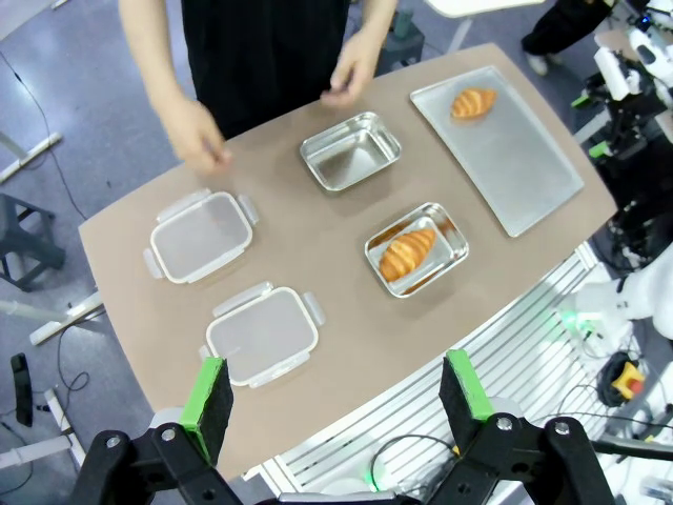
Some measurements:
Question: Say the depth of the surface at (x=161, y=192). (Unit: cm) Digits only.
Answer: 72.5

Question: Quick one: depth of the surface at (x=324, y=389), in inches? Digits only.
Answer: 26.1

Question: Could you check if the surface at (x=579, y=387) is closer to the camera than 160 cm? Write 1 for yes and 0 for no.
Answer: 1

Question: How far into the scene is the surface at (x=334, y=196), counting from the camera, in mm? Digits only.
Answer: 756

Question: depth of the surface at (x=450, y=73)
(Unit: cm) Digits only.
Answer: 87.9

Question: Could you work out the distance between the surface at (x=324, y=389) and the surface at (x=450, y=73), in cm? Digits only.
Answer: 81.2

